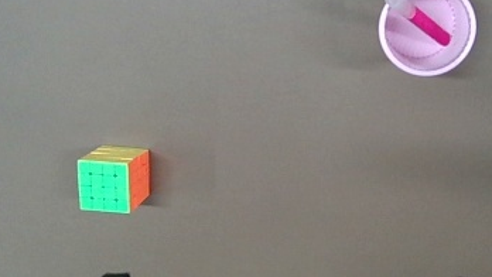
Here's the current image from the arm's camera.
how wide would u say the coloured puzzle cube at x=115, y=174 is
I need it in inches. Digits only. 3.0
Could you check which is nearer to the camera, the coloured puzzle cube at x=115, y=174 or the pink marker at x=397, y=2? pink marker
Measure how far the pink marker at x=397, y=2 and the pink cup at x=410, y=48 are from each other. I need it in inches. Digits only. 4.7
